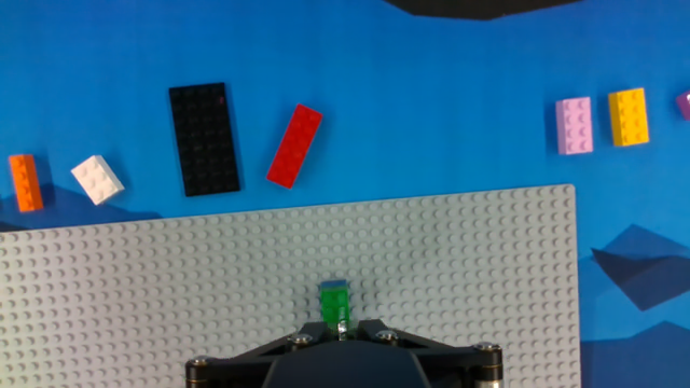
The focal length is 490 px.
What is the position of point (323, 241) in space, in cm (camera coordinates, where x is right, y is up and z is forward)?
(-1.5, -2.5, 29.6)

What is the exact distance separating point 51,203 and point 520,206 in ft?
0.916

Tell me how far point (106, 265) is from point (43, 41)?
5.26 inches

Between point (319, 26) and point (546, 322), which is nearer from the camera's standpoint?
point (319, 26)

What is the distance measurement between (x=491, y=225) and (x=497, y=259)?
2.1 centimetres

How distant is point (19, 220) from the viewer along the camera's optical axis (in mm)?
287

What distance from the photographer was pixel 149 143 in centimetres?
28.6

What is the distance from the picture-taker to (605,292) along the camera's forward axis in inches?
12.15

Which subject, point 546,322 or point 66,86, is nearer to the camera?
point 66,86

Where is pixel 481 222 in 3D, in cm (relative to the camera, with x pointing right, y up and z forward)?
(8.1, -1.3, 29.7)

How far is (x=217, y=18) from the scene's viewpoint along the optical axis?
0.280m

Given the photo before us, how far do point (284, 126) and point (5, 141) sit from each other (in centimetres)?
16.1

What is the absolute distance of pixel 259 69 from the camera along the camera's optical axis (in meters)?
0.284

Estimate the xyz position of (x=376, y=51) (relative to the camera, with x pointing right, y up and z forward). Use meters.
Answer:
(0.016, 0.088, 0.286)

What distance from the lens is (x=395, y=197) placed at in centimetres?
29.6

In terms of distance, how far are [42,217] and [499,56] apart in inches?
11.27

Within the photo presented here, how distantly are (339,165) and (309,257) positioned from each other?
0.059m

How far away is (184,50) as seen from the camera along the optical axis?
0.281 m

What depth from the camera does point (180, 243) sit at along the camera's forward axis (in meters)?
0.292

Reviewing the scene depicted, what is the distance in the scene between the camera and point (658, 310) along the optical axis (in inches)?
12.27
